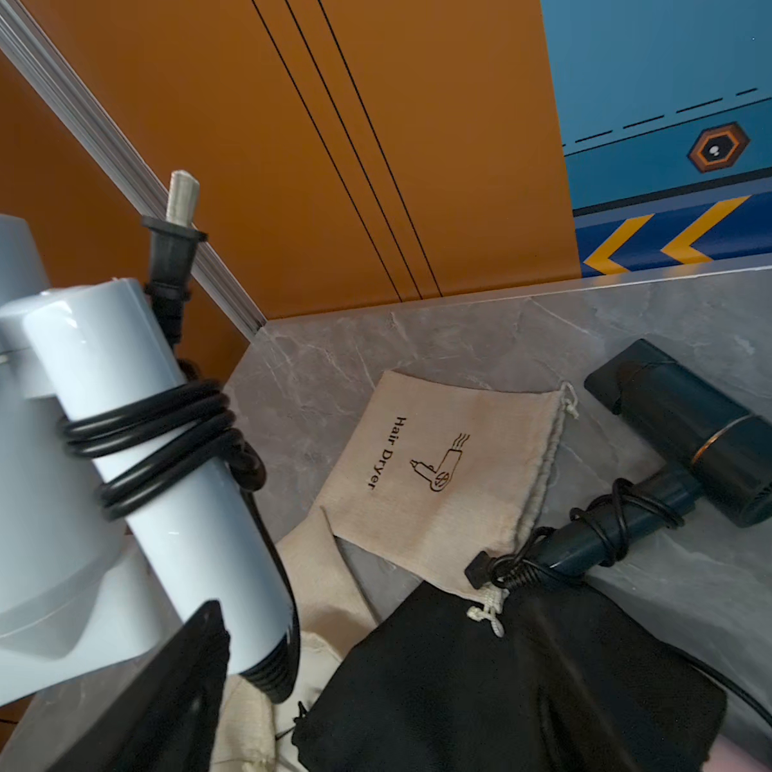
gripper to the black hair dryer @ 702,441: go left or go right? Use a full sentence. With the gripper as reference, the black hair dryer @ 702,441 sits to the right.
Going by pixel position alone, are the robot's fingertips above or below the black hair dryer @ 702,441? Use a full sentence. In the shot, the robot's fingertips are below the black hair dryer @ 702,441.
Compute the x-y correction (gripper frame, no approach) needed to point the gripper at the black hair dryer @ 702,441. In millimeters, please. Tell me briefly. Shift 240 mm to the right and 92 mm down.
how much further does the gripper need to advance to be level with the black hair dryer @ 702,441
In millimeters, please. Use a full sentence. The forward distance from the fingertips along the approach axis to the black hair dryer @ 702,441 is 202 mm.
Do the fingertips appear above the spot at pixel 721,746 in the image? Yes.
